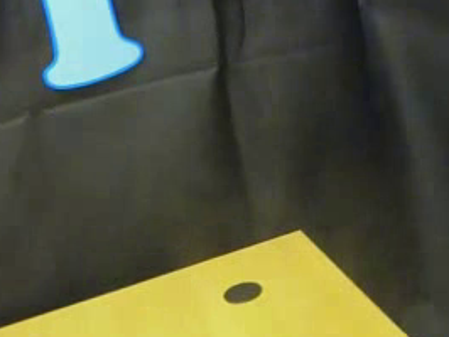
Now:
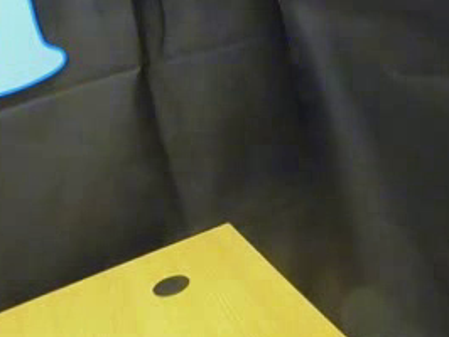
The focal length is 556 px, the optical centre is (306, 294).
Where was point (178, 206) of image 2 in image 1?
[247, 210]
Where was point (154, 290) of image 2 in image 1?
[225, 295]
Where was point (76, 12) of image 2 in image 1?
[155, 7]
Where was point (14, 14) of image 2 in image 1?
[91, 5]
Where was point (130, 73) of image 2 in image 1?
[207, 72]
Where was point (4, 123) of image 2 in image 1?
[74, 116]
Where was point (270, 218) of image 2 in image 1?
[341, 227]
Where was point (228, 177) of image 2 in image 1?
[300, 184]
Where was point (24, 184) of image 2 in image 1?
[92, 179]
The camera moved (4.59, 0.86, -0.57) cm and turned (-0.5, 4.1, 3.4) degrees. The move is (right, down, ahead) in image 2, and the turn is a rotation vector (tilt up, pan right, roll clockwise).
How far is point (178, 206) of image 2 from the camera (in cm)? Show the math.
In image 1: (247, 210)
Lens distortion: too large to triangulate
Estimated depth ≈ 103.1 cm
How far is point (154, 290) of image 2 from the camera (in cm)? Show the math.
In image 1: (225, 295)
Lens distortion: small
With the camera's turn undone = (225, 295) rotated by (0.5, -4.1, -3.4) degrees = (184, 296)
Shift in x = 184 − 154 = 30 px
Pixels from centre = 184 − 306 = -122 px
Depth = (focal length × move right − pixels from centre × move ahead) / shift = (556 × 4.59 − (-122) × (-0.57)) / 30 = (2552.04 − 69.54) / 30 = 2482.5 / 30 = 82.8 cm
